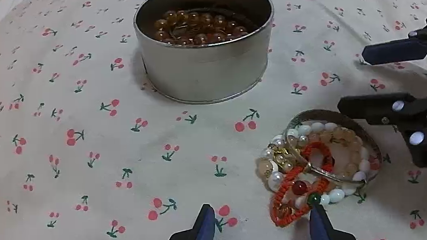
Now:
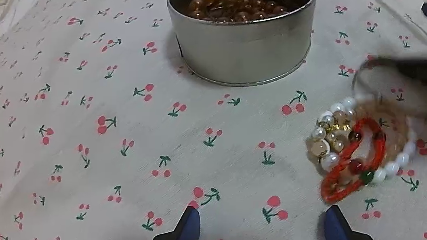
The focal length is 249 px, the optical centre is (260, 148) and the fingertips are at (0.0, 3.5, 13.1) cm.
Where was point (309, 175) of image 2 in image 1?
[258, 188]
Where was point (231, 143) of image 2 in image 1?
[187, 157]
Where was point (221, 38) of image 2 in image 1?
[181, 60]
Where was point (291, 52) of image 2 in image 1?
[246, 72]
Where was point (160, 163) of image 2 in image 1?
[123, 175]
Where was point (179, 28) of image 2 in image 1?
[144, 47]
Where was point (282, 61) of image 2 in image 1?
[238, 81]
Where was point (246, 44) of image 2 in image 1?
[204, 65]
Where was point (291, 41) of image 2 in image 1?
[247, 62]
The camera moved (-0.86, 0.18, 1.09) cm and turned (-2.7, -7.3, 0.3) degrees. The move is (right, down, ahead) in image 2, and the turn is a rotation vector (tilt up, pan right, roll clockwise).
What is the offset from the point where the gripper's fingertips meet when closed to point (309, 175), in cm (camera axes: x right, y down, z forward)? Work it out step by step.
In image 1: (258, 188)
Lens distortion: too large to triangulate
Depth by eye ≈ 12.6 cm
Right of the camera = (x - centre x) * depth / focal length = (309 - 260) * 12.6 / 249 = 2.5 cm
Down from the camera = (y - centre y) * depth / focal length = (175 - 148) * 12.6 / 249 = 1.4 cm
From the fingertips = (right, down, depth) - fingertips = (2.5, 1.4, 12.6) - (0.0, 3.5, 13.1) = (2.5, -2.1, -0.5) cm
Between the fingers? no
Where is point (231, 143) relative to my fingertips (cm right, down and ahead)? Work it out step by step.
In image 1: (187, 157)
Lens distortion: too large to triangulate
Depth by eye ≈ 13.6 cm
Right of the camera = (x - centre x) * depth / focal length = (231 - 260) * 13.6 / 249 = -1.6 cm
Down from the camera = (y - centre y) * depth / focal length = (143 - 148) * 13.6 / 249 = -0.3 cm
From the fingertips = (right, down, depth) - fingertips = (-1.6, -0.3, 13.6) - (0.0, 3.5, 13.1) = (-1.6, -3.8, 0.5) cm
Between the fingers? no
